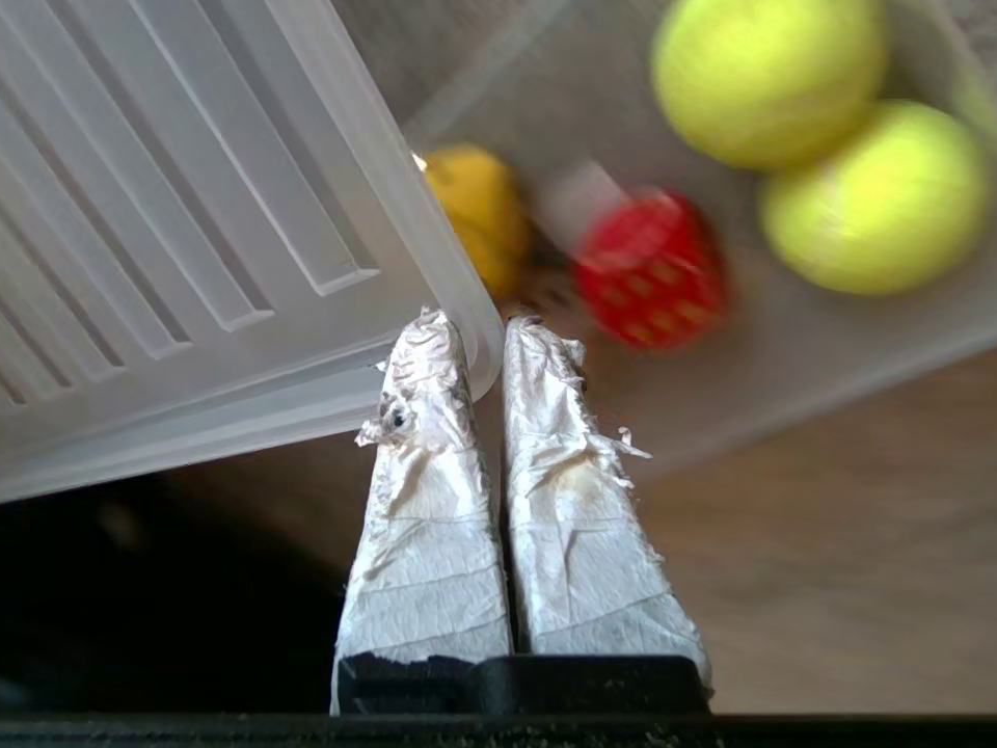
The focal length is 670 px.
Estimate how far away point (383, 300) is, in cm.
18.0
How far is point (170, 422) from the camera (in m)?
0.22
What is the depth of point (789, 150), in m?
0.21
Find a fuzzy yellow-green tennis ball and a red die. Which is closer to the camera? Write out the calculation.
Fuzzy yellow-green tennis ball: at (769, 65), depth ≈ 19.6 cm
Red die: at (649, 271), depth ≈ 26.2 cm
Comparison: 19.6 < 26.2
Closer: fuzzy yellow-green tennis ball
